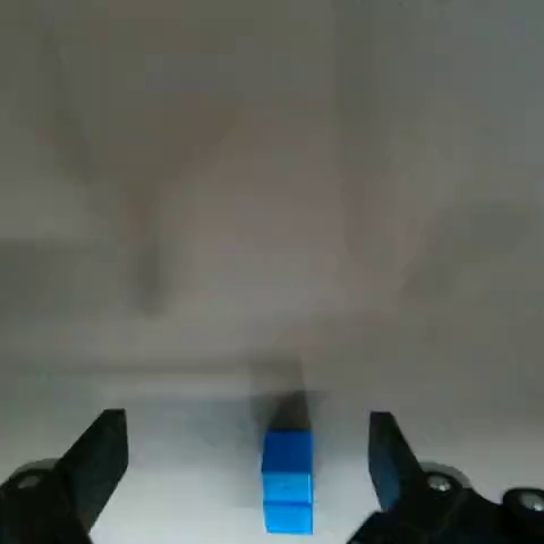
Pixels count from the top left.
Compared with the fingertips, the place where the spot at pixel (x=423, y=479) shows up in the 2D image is lower.
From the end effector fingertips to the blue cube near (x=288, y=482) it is 27 mm.
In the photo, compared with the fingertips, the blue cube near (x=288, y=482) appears lower.
